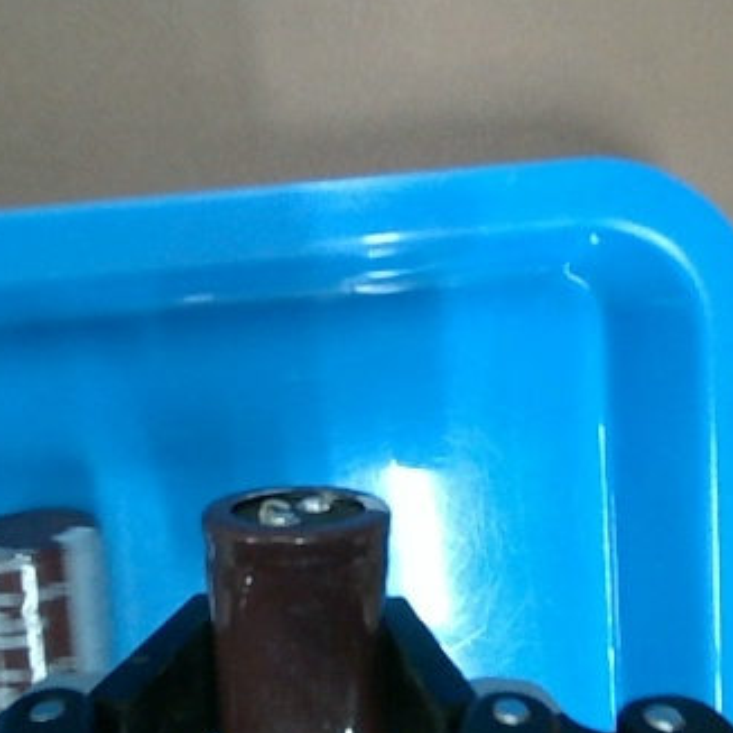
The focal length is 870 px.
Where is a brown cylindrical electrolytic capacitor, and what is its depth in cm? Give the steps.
Position in the image: (292, 552)
Opposite edges: (218, 680), (377, 680)
Apparent size = 377 - 218 = 159 px
Actual size ~ 2.4 cm
Depth = focal length * actual size / apparent size = 870 * 2.4 / 159 = 13.1 cm
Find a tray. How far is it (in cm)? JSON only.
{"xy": [512, 350], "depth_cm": 20.4}
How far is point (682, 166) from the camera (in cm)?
20.4
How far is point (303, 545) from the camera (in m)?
0.126
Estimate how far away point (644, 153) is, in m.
0.202
